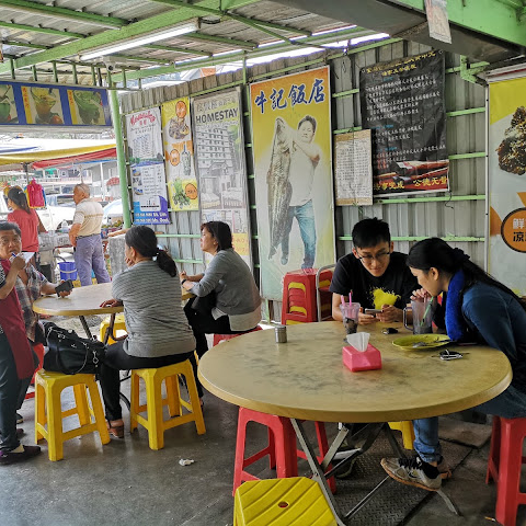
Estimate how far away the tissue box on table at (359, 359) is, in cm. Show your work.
Opposite edges: (342, 358), (381, 358)
True span ≈ 15.4 cm
Apparent span = 381 - 342 = 39 px
Focal length ≈ 540 px
Distance from the camera = focal length · true span / apparent span = 540 · 15.4 / 39 = 213.2 cm
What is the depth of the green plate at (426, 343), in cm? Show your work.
Opposite edges: (392, 342), (452, 342)
True span ≈ 26.2 cm
Apparent span = 452 - 392 = 60 px
Distance from the camera = focal length · true span / apparent span = 540 · 26.2 / 60 = 235.8 cm
